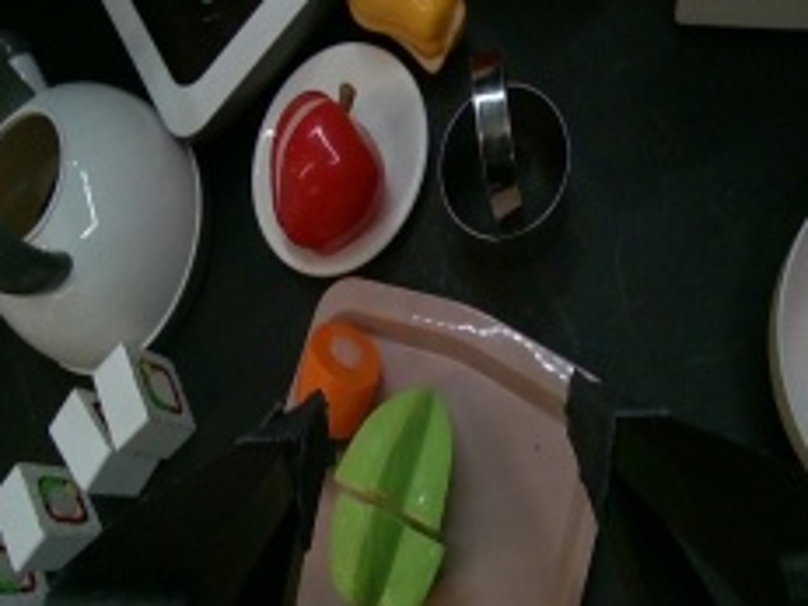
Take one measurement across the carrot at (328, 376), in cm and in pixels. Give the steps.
Actual span ≈ 3.5 cm
Edges: (303, 368), (376, 392)
Span in the image = sqrt((376 - 303)^2 + (392 - 368)^2) = 77 px
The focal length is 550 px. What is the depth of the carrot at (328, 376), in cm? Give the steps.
Depth = focal length * actual span / span in the image = 550 * 3.5 / 77 = 25.0 cm
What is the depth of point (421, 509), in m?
0.23
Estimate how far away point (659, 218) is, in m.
0.26
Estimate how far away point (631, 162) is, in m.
0.27
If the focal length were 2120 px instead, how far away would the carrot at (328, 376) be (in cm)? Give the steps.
Depth = focal length * actual span / span in the image = 2120 * 3.5 / 77 = 96.4 cm
